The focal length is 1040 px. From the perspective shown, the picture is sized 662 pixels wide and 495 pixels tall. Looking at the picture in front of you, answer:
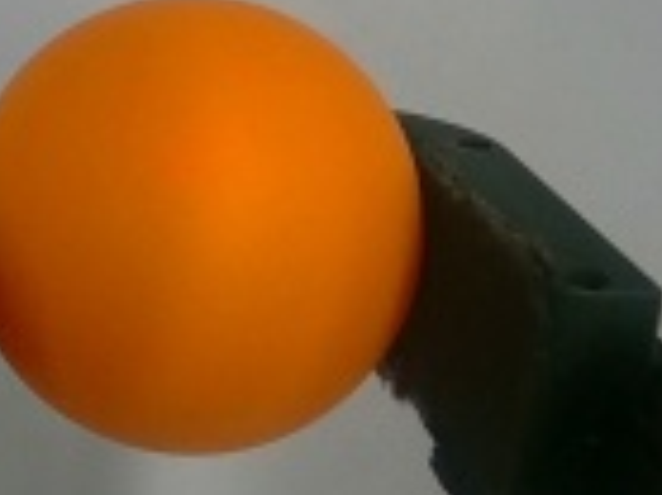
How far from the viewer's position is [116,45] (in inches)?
3.03

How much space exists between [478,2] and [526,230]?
124 mm

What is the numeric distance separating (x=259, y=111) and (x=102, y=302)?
18 mm

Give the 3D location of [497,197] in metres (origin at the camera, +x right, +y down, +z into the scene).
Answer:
(0.012, -0.004, 0.081)

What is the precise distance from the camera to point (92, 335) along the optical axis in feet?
0.243

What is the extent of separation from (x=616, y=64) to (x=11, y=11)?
10.9 cm

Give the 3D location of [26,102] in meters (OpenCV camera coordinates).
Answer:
(-0.023, -0.011, 0.077)

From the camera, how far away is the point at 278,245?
0.073 m

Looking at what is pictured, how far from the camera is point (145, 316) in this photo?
0.073m

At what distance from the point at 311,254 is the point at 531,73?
12.6 cm

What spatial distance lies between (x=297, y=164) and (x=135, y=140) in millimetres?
12

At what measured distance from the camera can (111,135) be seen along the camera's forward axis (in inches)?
2.85

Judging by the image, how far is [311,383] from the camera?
0.078 meters

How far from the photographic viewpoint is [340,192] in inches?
3.00

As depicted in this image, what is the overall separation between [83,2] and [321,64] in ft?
0.388

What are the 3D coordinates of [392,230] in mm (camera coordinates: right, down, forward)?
(4, -1, 80)

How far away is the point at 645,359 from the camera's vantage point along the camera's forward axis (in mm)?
71

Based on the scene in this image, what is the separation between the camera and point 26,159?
0.075 metres
